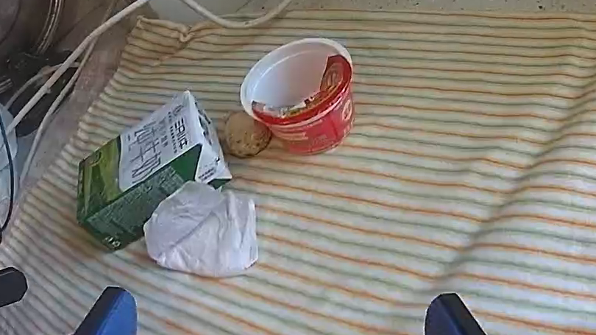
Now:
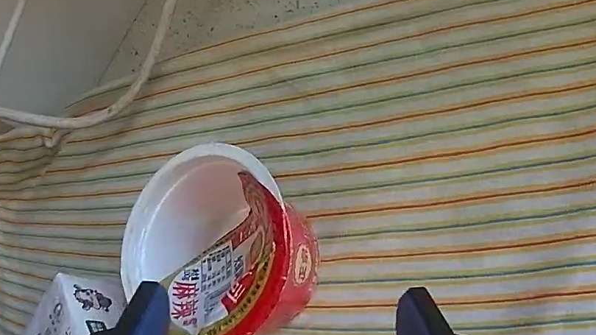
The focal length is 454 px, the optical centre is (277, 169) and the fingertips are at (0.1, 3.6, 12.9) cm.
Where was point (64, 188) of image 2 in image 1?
[181, 68]
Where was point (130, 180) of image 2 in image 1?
[240, 69]
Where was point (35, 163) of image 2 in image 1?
[164, 49]
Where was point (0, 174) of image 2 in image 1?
[135, 46]
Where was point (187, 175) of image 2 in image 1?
[298, 53]
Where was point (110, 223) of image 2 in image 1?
[216, 91]
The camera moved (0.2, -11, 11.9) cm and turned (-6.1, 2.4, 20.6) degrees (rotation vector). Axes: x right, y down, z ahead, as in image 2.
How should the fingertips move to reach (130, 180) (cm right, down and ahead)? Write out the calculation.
Same point in image 1: (240, 69)
Lens distortion: small
Without the rotation = (240, 69) rotated by (6.1, -2.4, -20.6) degrees = (177, 41)
Shift in y = 41 - 180 = -139 px
Pixels from centre = 41 - 169 = -128 px
Depth = (focal length * move down - pixels from centre * move ahead) / shift = (454 * (-11) - (-128) * 11.9) / (-139) = (-4994 - (-1523.2)) / (-139) = -3470.8 / (-139) = 25.0 cm
Right of the camera ~ -8.4 cm
Down from the camera ~ 0.6 cm
Offset = (right, down, depth) - fingertips = (-8.4, 0.6, 25.0) - (0.1, 3.6, 12.9) = (-8.5, -3.0, 12.1) cm
Is that point where the fingertips would close? no
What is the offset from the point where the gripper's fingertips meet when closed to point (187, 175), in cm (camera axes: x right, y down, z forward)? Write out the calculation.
Same point in image 1: (298, 53)
Lens distortion: small
Without the rotation = (298, 53) rotated by (6.1, -2.4, -20.6) degrees = (227, 4)
Shift in y = 4 - 175 = -171 px
Pixels from centre = 4 - 169 = -165 px
Depth = (focal length * move down - pixels from centre * move ahead) / shift = (454 * (-11) - (-165) * 11.9) / (-171) = (-4994 - (-1963.5)) / (-171) = -3030.5 / (-171) = 17.7 cm
Right of the camera = (x - centre x) * depth / focal length = (187 - 277) * 17.7 / 454 = -3.5 cm
Down from the camera = (y - centre y) * depth / focal length = (175 - 169) * 17.7 / 454 = 0.2 cm
Offset = (right, down, depth) - fingertips = (-3.5, 0.2, 17.7) - (0.1, 3.6, 12.9) = (-3.6, -3.4, 4.8) cm
Is that point where the fingertips would close? no
